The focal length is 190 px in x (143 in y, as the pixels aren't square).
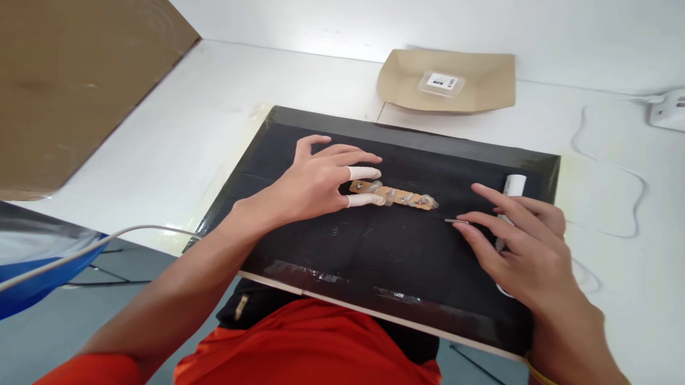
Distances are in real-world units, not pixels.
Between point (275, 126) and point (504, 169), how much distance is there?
0.358 m

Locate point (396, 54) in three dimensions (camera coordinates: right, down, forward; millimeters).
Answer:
(84, -283, 266)

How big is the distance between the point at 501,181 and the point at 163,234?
0.499 m

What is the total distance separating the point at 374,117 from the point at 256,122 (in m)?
0.197

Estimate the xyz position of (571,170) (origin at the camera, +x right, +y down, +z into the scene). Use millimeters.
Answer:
(321, -42, 245)

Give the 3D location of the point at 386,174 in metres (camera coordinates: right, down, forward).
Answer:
(0.065, -0.035, 0.267)

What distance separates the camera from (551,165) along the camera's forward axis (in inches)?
9.69

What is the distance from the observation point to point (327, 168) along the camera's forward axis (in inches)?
6.66

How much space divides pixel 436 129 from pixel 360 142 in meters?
0.121

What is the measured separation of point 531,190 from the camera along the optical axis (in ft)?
0.800

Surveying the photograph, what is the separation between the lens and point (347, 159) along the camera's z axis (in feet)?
0.629

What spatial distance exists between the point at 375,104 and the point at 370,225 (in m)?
0.255

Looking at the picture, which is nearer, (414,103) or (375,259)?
(375,259)

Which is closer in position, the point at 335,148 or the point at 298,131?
the point at 335,148

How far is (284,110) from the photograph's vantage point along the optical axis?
306mm

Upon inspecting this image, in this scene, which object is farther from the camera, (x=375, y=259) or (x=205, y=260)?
(x=375, y=259)

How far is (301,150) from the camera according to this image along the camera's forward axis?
0.672 feet

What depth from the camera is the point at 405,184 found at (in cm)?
26.1

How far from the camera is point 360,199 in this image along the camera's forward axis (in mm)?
211

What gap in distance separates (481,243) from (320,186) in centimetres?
18.2

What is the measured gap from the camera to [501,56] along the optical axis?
243 millimetres
